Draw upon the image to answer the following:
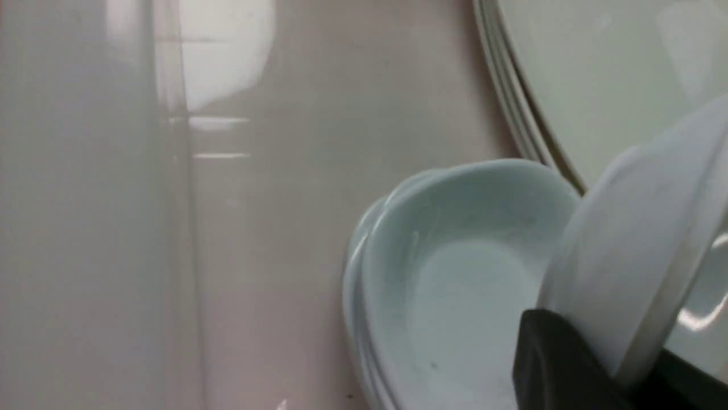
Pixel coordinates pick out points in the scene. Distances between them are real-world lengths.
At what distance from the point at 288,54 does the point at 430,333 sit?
0.505 ft

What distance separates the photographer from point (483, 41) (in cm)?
30.3

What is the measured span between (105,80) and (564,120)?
224 millimetres

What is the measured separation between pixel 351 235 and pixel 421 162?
57 mm

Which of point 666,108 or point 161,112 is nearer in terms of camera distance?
point 161,112

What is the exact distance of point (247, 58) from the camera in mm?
252

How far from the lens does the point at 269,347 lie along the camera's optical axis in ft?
0.721

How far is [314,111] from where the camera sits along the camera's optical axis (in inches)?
10.08

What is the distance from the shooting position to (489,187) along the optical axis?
0.219 metres

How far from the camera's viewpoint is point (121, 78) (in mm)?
231

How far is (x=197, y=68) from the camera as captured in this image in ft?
0.796

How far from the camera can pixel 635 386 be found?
0.082 m

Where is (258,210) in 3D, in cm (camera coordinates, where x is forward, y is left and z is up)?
(23.4, 5.2, 0.2)

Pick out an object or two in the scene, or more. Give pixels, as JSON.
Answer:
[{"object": "small white dish", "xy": [637, 227]}]

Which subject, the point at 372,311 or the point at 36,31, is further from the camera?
the point at 36,31

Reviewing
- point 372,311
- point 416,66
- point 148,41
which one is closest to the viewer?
point 372,311

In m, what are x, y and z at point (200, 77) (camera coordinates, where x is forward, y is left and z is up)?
(0.242, 0.081, 0.064)

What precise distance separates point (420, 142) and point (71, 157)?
0.526ft
